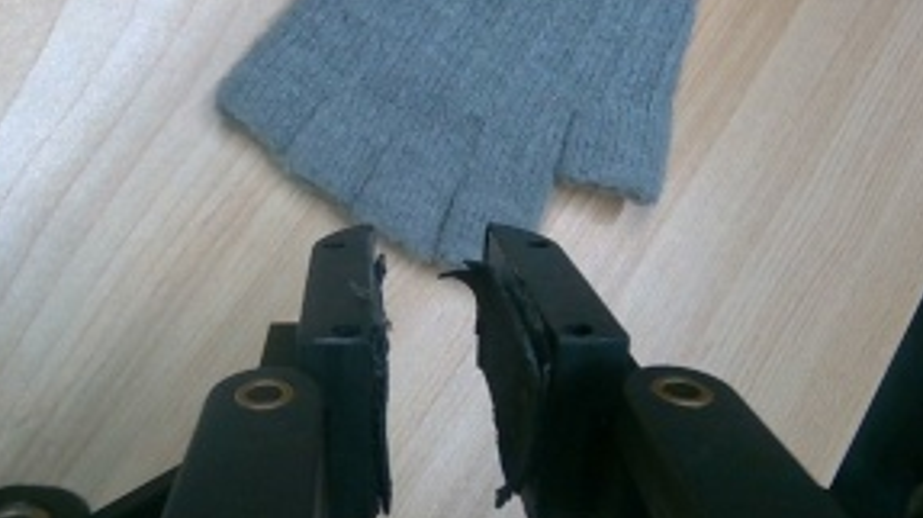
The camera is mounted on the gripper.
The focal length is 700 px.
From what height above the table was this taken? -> 0.178 m
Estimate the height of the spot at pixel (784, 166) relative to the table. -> 0.000 m
